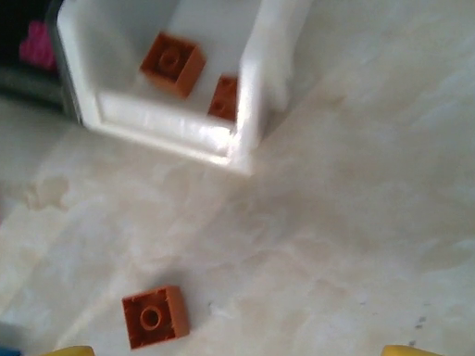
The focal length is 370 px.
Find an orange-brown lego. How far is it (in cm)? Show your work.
Pixel: (173, 65)
Endpoints: (149, 51), (198, 76)
Apparent span = √((198 − 149)² + (76 − 51)²) = 55 px
Physical span ≈ 3.7 cm
Depth = focal length × physical span / apparent span = 370 × 3.7 / 55 = 24.9 cm
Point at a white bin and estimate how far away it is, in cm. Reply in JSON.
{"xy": [109, 82], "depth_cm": 23.6}
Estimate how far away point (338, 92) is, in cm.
23.5
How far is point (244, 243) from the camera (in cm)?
23.4
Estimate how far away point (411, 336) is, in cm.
20.2
